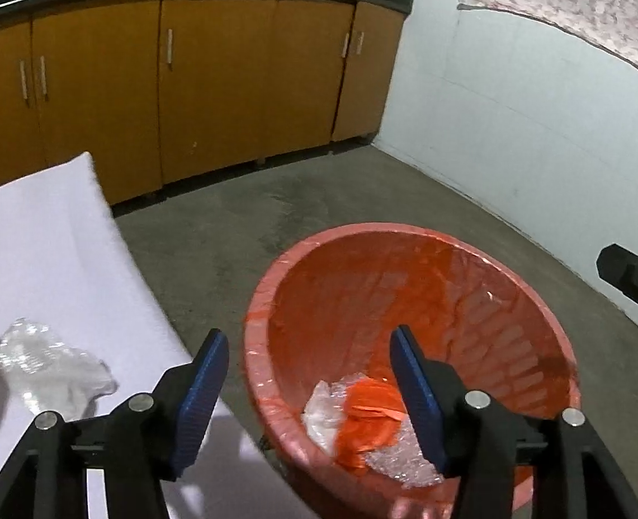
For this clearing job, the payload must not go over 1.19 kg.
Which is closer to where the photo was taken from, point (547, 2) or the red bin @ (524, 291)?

red bin @ (524, 291)

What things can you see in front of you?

I can see a white table, crumpled clear plastic, a round reddish bin with crumpled plastic inside, brown cabinets and a white wall.

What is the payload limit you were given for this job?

1.19 kg

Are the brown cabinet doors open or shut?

They are shut.

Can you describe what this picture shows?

Black gripper fingers with blue pads are over a white surface and an open reddish bin on a grey floor, with brown cabinets and a white wall behind.

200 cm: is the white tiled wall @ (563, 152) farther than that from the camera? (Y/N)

N

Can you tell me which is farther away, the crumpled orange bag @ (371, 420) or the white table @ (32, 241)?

crumpled orange bag

